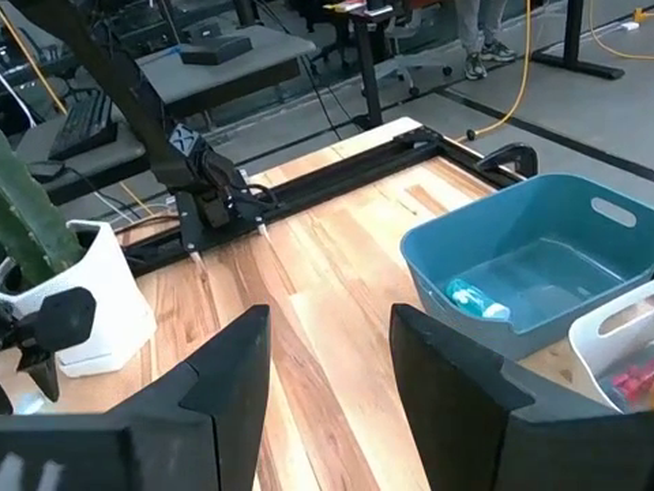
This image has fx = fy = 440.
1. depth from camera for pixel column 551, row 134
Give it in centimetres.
Pixel column 551, row 134 sits about 243.8 cm away.
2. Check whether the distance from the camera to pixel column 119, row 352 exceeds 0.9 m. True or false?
False
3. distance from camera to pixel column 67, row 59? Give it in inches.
Somewhere near 117.8 in.
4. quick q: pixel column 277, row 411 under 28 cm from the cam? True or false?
False
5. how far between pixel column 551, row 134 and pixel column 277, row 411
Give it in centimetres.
About 249.2 cm apart.
